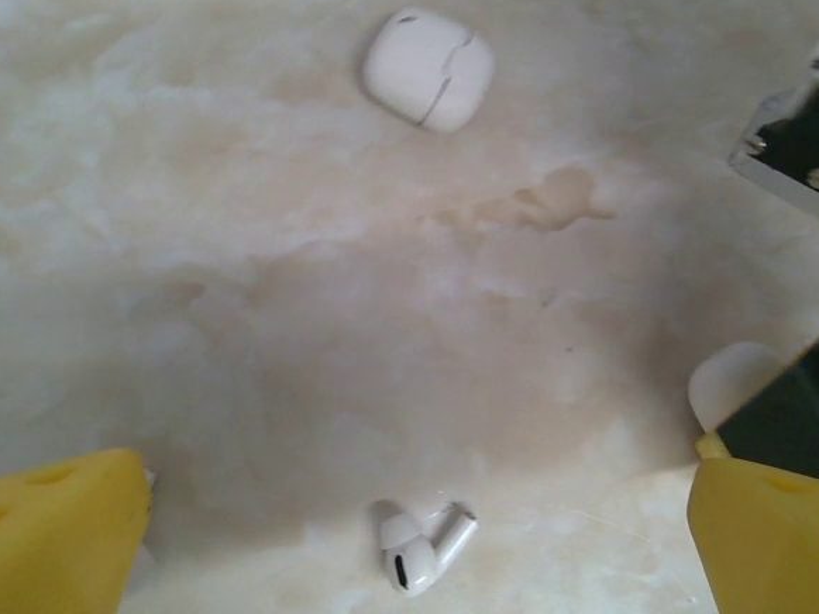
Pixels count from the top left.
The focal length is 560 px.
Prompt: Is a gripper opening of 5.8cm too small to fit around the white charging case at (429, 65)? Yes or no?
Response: No.

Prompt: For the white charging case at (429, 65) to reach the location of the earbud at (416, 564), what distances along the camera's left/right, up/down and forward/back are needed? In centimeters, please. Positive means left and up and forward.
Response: [0.5, -16.2, -4.4]

